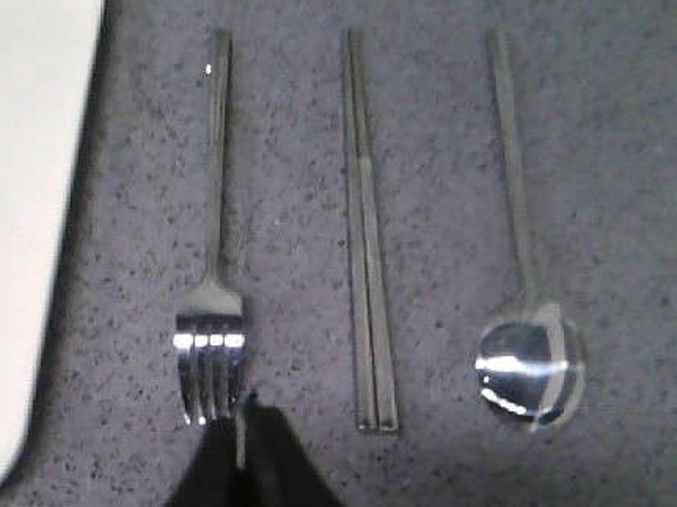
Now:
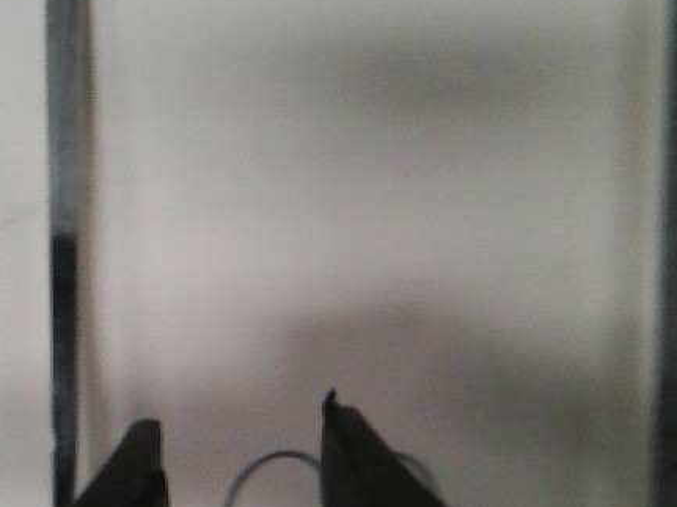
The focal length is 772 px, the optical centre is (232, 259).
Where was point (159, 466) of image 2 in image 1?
on the gripper
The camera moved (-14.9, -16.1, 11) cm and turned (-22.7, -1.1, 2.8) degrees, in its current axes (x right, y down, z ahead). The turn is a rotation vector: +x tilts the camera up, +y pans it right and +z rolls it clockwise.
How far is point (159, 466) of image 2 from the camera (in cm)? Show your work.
In image 1: it moves with the camera, so can't triangulate
Depth by eye ≈ 9.6 cm
